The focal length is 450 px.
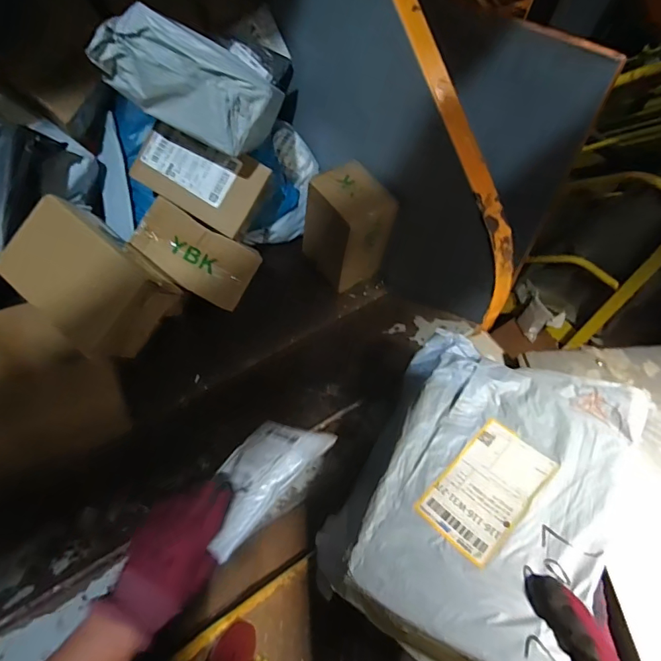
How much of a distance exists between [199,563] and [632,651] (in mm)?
430

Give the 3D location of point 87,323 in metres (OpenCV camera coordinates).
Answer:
(-0.273, -0.008, 0.490)

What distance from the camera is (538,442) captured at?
452mm

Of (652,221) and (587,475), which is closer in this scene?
(587,475)

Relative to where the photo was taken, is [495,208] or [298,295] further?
[298,295]

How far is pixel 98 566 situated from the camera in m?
0.459

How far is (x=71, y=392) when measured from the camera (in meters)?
0.543

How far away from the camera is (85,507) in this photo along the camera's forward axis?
20.19 inches

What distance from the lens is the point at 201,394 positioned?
2.164 ft

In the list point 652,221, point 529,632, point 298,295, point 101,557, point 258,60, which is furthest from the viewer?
point 652,221

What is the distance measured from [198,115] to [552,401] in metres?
0.519

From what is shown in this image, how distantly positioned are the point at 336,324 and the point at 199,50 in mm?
434

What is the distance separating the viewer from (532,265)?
168.7 centimetres

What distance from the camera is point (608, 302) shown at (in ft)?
4.664

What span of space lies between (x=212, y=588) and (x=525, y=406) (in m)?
0.980

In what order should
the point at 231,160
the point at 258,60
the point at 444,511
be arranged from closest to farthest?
the point at 444,511
the point at 231,160
the point at 258,60

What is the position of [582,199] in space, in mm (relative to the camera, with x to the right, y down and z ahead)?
(795, -414, 1442)

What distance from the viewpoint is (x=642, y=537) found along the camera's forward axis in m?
0.521

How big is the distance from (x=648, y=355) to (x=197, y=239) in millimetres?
655

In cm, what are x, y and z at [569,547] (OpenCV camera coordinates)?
(20.5, 18.7, 39.4)

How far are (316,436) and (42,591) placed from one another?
0.318 m

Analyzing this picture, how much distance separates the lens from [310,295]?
0.806 meters
